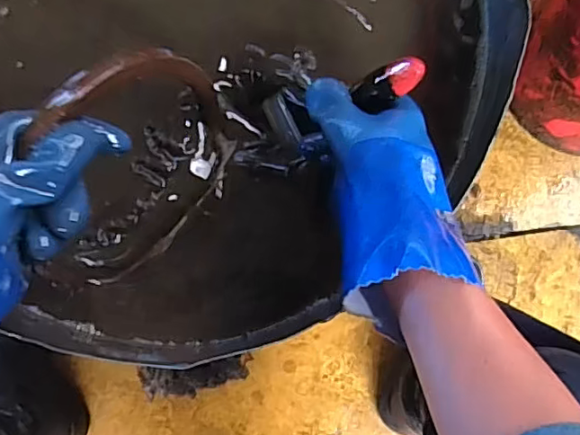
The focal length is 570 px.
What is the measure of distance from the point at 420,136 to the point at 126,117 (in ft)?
0.800

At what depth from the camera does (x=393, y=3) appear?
51.9 cm

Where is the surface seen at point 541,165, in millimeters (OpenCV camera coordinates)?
(377, -76, 821)

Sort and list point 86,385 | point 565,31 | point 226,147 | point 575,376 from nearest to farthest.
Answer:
point 575,376
point 226,147
point 565,31
point 86,385

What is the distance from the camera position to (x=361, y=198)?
1.205ft

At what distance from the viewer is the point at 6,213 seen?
34.0 cm

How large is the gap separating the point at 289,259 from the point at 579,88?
429 mm

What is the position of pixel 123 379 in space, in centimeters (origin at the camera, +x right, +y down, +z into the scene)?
(-21.5, 21.5, 76.9)

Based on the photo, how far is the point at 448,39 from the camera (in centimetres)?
51.7

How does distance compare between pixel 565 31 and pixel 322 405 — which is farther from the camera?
pixel 322 405

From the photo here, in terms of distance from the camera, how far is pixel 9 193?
341 mm

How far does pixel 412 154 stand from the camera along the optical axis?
1.260 feet

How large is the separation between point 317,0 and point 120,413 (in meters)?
0.573

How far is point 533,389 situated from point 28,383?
0.593 m

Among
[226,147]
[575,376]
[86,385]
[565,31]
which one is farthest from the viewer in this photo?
[86,385]

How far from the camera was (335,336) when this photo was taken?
0.783 meters

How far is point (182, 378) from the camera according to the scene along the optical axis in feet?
2.380

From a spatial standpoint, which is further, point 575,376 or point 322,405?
point 322,405

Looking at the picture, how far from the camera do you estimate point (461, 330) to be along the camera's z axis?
1.074 feet

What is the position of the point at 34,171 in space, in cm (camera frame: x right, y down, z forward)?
(-14.7, -2.6, 34.8)

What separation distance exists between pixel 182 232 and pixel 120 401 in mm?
390

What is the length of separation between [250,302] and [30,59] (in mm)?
274

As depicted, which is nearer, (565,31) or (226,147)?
(226,147)
